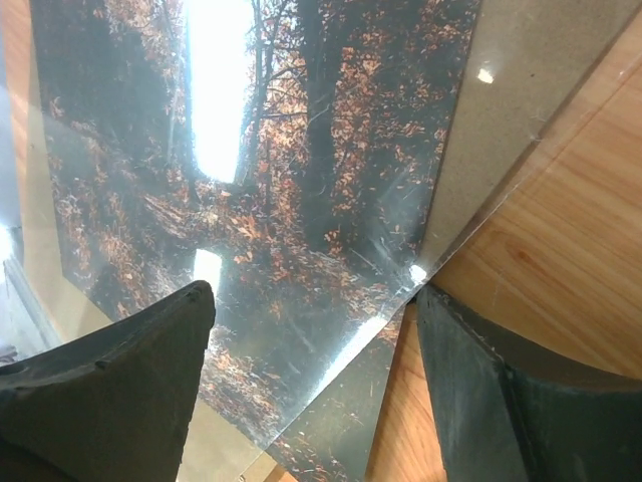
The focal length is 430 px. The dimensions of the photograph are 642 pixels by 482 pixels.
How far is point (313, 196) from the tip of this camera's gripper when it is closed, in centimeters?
3.5

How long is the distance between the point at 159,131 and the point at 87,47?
3.46 inches

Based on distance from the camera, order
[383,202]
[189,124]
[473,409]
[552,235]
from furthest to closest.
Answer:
[189,124]
[383,202]
[552,235]
[473,409]

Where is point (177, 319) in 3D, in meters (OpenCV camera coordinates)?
(-0.037, 0.020, 0.112)

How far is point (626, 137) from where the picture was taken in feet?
0.326

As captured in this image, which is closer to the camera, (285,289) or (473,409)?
(473,409)

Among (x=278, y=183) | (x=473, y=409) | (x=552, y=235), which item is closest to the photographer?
(x=473, y=409)

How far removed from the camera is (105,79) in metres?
0.253

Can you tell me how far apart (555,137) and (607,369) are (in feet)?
0.213

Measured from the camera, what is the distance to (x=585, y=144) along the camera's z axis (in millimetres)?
106

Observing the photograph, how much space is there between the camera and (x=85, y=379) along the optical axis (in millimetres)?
72

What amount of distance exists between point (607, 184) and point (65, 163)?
0.332 metres

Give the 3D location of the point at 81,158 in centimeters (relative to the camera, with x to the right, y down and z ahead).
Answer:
(-16.2, -5.6, 29.3)

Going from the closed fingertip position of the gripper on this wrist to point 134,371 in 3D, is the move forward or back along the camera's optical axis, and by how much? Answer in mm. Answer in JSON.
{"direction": "back", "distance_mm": 60}

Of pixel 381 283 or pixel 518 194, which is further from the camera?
pixel 381 283

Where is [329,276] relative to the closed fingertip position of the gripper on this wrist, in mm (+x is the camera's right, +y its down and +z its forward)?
(6, -3, 16)

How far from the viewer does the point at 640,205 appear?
3.97 inches

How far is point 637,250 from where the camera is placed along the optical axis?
0.104 m

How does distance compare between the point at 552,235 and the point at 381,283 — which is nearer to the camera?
the point at 552,235

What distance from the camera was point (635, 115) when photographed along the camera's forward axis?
3.83 inches

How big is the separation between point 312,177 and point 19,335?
776mm

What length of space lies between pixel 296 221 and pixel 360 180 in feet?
0.117

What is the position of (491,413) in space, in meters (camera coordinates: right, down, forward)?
(0.032, 0.032, 0.080)

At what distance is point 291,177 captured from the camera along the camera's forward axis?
6.52 inches

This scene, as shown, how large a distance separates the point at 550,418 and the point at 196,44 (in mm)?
190

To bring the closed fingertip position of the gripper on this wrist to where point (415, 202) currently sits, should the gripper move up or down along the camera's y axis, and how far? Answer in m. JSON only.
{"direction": "up", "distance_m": 0.029}

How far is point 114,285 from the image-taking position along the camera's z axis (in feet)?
0.999
